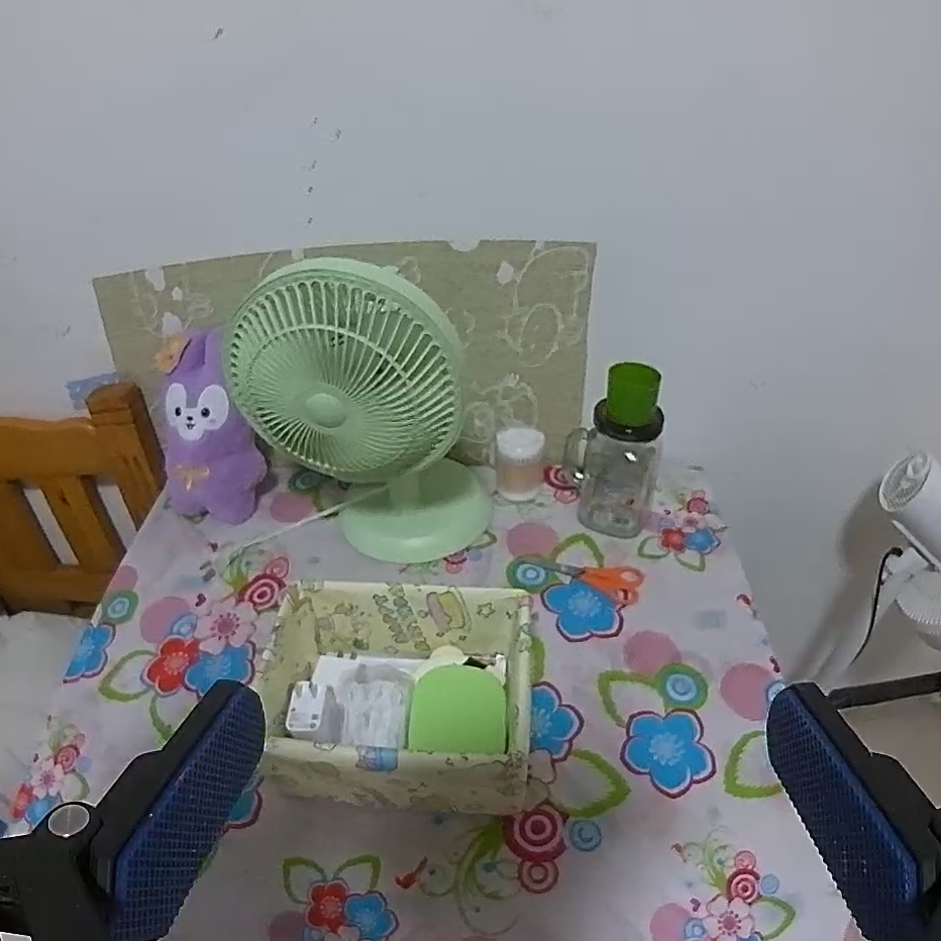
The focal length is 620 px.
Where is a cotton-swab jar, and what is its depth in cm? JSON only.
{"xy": [520, 462], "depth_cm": 69.2}
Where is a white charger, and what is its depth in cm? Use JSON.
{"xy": [310, 707], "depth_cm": 43.9}
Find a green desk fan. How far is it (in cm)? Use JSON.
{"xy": [358, 407], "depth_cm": 47.7}
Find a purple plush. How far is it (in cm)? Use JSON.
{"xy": [212, 442], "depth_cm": 63.7}
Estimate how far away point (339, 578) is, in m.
0.631
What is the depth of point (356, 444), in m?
0.506
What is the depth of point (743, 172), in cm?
55.7
